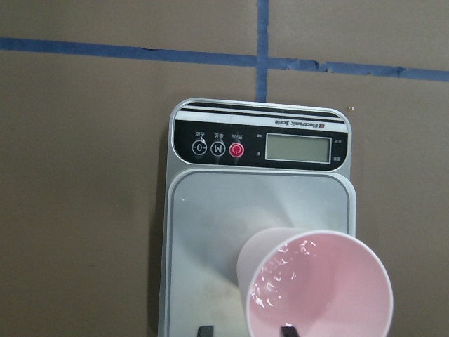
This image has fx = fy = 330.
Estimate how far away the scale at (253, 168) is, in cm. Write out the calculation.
Real size ≈ 16.6 cm
Edge pixels: (165, 216), (355, 226)
Size in the image = √((355 - 165)² + (226 - 216)²) = 190 px
Depth = focal length · real size / size in the image = 330 · 16.6 / 190 = 28.8 cm
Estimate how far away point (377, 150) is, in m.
0.307
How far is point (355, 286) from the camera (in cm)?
23.2
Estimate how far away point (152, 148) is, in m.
0.283
